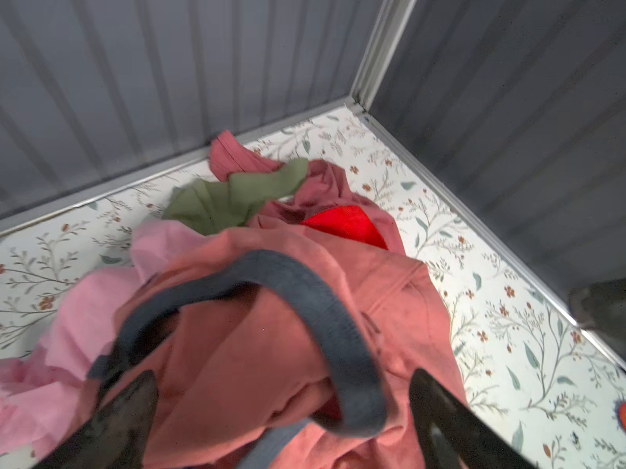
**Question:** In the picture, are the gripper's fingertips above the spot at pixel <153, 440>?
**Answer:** Yes.

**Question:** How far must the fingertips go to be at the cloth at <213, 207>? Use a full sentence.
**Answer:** The Euclidean distance from the gripper fingertips to the cloth at <213, 207> is 29.8 cm.

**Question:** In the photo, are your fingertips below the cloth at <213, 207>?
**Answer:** Yes.

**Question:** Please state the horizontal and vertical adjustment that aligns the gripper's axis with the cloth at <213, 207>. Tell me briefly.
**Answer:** Go 9.1 cm left and 4.5 cm down.

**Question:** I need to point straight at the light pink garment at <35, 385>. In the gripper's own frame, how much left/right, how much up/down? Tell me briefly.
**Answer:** Shift 20.2 cm left and 11.4 cm down.

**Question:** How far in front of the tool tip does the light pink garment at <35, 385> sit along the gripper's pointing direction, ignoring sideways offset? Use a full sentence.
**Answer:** Along the gripper's pointing direction, the light pink garment at <35, 385> lies ahead of the fingertips by 8.3 cm.

